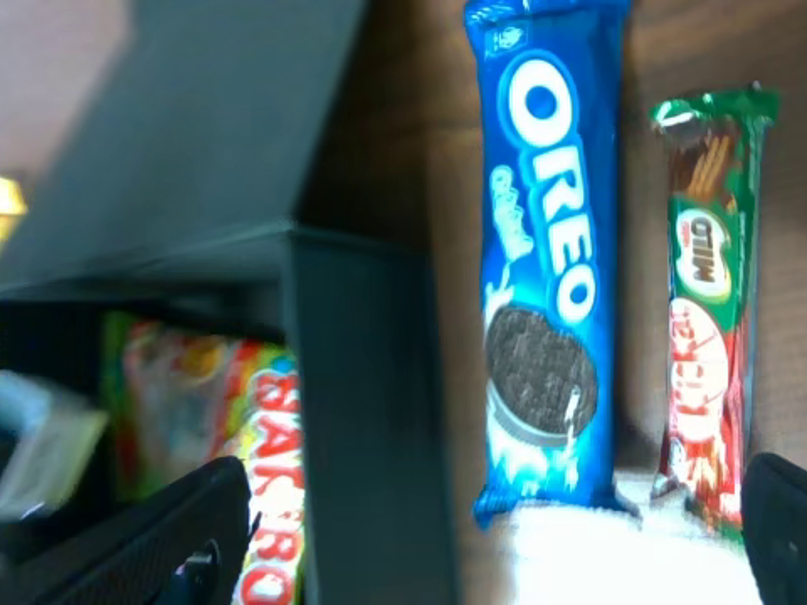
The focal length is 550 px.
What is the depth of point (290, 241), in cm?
15.8
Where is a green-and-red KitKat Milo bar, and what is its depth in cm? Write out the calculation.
Position in the image: (712, 125)
Endpoints: (714, 93), (714, 526)
Apparent span = 526 - 93 = 433 px
Physical span ≈ 13.6 cm
Distance from the camera = focal length × physical span / apparent span = 550 × 13.6 / 433 = 17.3 cm
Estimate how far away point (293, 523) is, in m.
0.235
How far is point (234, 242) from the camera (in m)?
0.165
